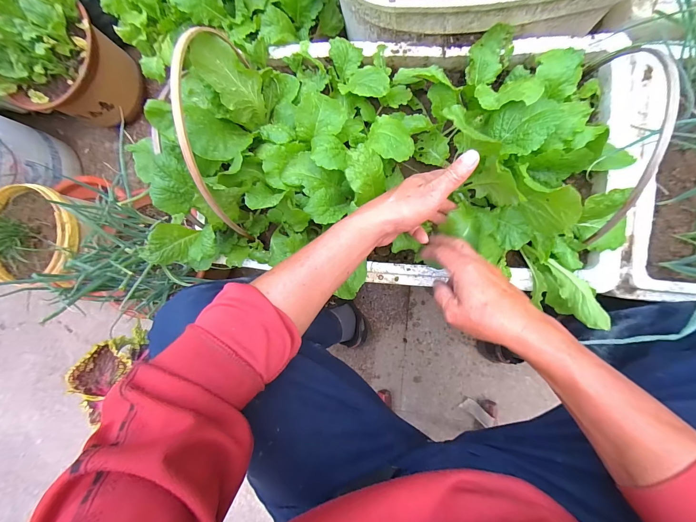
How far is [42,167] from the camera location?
0.808 meters

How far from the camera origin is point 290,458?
13.15 inches

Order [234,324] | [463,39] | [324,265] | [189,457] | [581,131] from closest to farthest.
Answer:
[189,457]
[234,324]
[324,265]
[581,131]
[463,39]

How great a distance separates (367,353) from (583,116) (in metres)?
0.645

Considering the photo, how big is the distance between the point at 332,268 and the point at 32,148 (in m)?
1.013

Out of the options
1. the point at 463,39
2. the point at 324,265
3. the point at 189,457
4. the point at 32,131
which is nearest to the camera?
the point at 189,457

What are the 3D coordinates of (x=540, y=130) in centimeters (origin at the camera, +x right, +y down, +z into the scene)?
(22.7, -15.4, 34.9)

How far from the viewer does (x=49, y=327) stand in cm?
89.8

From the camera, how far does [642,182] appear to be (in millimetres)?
317

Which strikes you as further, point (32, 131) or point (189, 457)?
point (32, 131)

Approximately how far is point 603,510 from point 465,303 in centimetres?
25.6

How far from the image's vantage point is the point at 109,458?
0.580 ft

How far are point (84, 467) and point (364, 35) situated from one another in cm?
65.7

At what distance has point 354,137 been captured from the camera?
447 mm

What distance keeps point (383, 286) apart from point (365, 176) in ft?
1.489

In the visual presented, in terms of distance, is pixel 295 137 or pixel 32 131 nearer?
pixel 295 137

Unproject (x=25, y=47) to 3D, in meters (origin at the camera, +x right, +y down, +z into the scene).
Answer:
(-0.709, -0.469, 0.651)

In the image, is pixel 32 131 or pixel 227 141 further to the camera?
pixel 32 131

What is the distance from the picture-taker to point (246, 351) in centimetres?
24.9

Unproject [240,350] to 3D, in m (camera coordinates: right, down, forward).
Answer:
(-0.090, 0.075, 0.247)

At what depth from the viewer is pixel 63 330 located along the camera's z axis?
0.903 m

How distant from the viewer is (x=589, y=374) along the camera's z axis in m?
0.260

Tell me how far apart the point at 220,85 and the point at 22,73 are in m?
0.676
